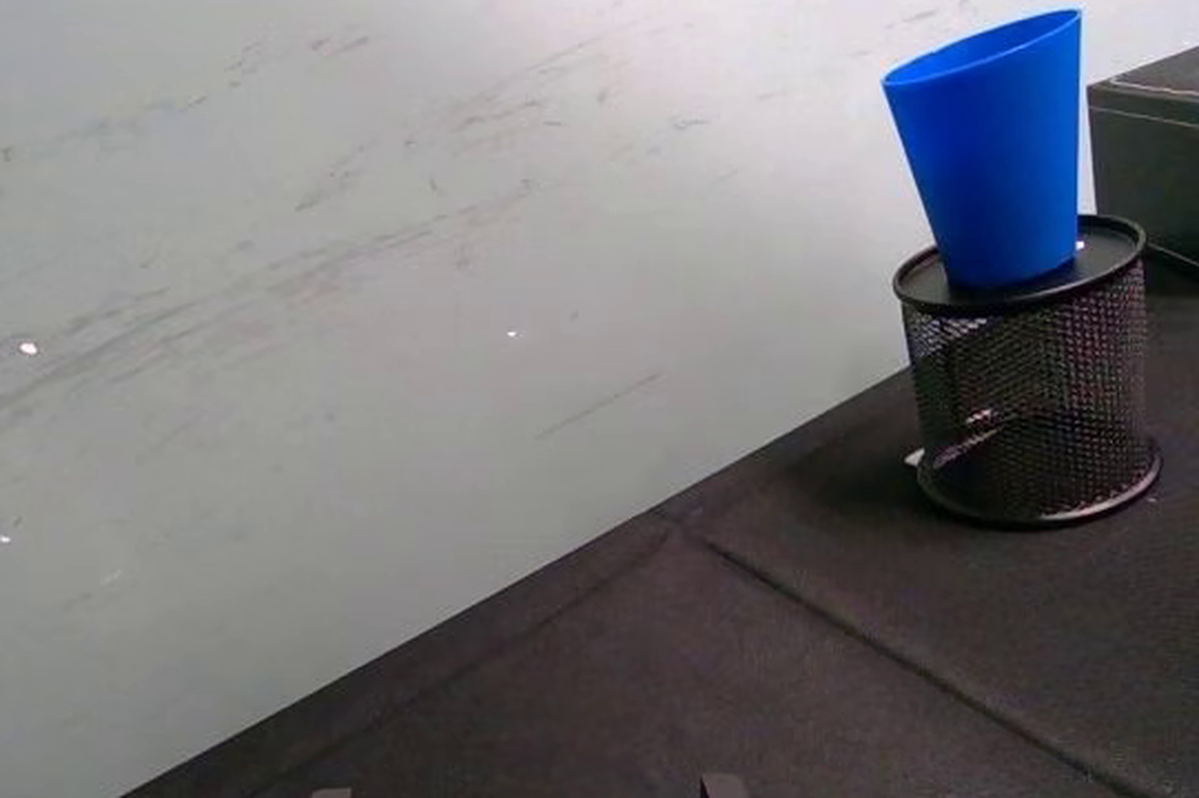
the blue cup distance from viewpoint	0.299 metres
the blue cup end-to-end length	0.098 metres
